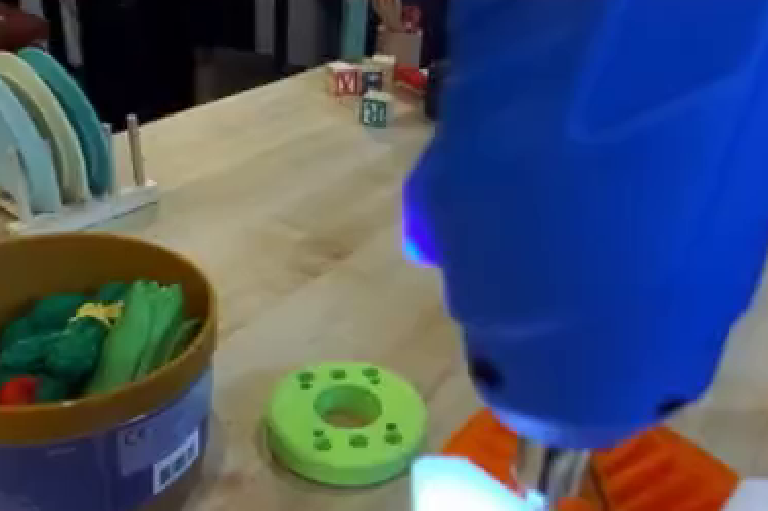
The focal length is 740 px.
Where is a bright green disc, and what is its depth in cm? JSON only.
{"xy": [348, 409], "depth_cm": 42.7}
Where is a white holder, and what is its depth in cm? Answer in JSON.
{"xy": [92, 211], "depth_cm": 58.4}
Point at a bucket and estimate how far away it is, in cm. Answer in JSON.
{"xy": [62, 471], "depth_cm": 29.1}
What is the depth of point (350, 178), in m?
0.72
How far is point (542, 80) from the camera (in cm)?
10.4
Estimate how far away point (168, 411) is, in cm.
30.8
